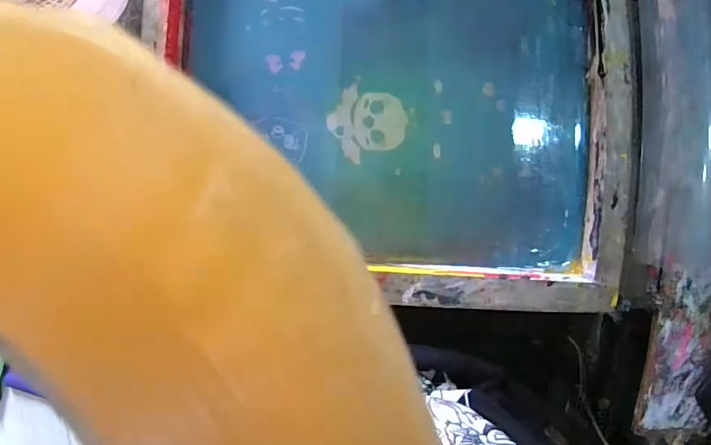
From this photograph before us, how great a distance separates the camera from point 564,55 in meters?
0.429

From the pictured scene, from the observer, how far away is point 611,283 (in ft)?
1.354

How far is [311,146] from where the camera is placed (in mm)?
455

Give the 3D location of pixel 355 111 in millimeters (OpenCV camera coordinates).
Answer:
(1, -103, 449)

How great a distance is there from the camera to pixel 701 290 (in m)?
0.430

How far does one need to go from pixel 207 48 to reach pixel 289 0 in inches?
3.64

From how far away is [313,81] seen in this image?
0.449 meters

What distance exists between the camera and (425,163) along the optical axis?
17.74 inches

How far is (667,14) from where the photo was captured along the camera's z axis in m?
0.392

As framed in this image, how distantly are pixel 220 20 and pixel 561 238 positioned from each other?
15.43 inches

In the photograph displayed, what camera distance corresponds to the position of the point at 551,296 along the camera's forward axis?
1.364 feet

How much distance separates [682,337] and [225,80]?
0.538m

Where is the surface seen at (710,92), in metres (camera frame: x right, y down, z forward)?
(0.369, -0.143, 0.402)

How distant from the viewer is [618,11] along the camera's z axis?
15.39 inches

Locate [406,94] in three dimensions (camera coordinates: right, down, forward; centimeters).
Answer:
(4.8, -11.9, 44.6)
